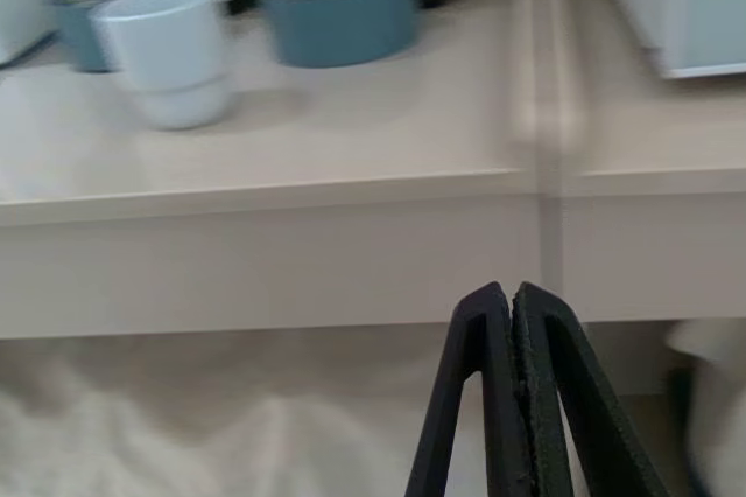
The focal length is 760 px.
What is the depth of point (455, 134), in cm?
44.2
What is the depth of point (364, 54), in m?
0.56
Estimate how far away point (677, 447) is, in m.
0.87
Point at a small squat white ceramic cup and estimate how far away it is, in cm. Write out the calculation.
Location: (162, 26)
Edge pixels: (116, 71), (228, 45)
Size in pixels = √((228 − 116)² + (71 − 45)²) = 115 px
True size ≈ 7.1 cm
Distance from the camera = focal length × true size ÷ size in pixels = 760 × 7.1 ÷ 115 = 46.9 cm
